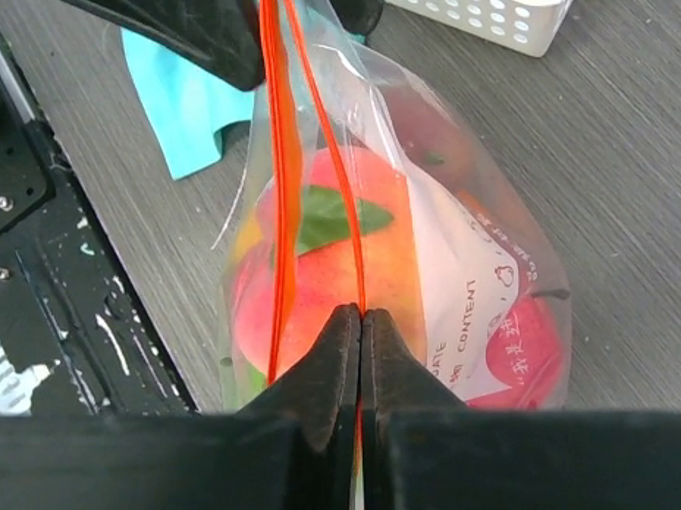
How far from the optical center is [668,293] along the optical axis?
0.314 metres

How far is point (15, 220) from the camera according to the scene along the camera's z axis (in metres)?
0.439

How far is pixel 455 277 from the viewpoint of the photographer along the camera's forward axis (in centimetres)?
15.9

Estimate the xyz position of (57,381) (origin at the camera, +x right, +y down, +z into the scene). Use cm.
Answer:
(-19.7, 8.8, 41.1)

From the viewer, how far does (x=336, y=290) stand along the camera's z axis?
152mm

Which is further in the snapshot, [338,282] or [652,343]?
[652,343]

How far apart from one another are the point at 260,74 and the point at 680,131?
0.950 ft

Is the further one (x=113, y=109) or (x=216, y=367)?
(x=113, y=109)

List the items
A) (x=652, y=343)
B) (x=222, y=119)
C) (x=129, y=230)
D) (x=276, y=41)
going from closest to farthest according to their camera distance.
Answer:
(x=276, y=41) → (x=652, y=343) → (x=222, y=119) → (x=129, y=230)

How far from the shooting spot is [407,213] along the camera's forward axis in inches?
6.14

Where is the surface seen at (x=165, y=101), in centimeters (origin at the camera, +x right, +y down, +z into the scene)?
(-12.5, -11.0, 41.7)

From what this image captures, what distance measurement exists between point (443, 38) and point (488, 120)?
6.5cm

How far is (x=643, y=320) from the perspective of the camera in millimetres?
315

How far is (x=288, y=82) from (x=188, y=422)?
0.400 ft

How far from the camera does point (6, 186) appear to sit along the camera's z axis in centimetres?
44.3

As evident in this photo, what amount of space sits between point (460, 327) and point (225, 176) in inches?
10.91

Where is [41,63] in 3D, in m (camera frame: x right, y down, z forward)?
(-0.238, -0.153, 0.467)

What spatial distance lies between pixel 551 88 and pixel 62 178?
0.354 m

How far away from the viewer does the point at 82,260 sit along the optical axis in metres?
0.424

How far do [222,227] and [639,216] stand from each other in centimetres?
26.4

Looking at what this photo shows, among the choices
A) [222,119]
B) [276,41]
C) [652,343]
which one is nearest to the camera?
[276,41]

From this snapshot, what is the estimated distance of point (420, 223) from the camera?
0.512ft

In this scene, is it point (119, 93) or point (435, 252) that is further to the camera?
point (119, 93)
